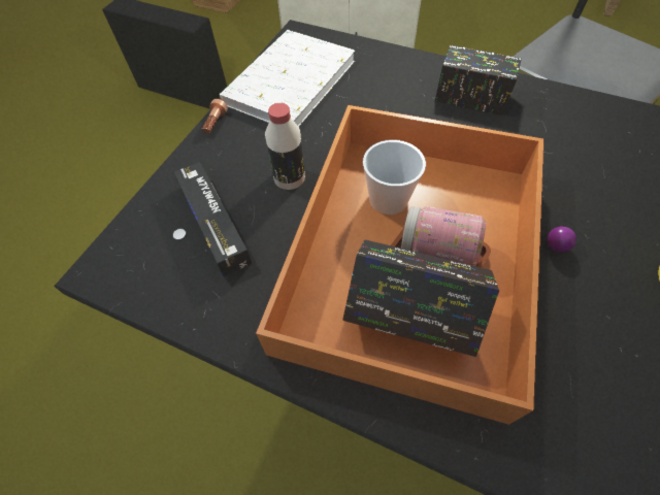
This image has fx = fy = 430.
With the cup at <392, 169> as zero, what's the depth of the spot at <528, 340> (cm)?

Approx. -18.9 cm.

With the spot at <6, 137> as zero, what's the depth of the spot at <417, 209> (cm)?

Approx. -139.6 cm.

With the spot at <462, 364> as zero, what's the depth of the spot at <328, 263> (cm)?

Approx. 8.3 cm.

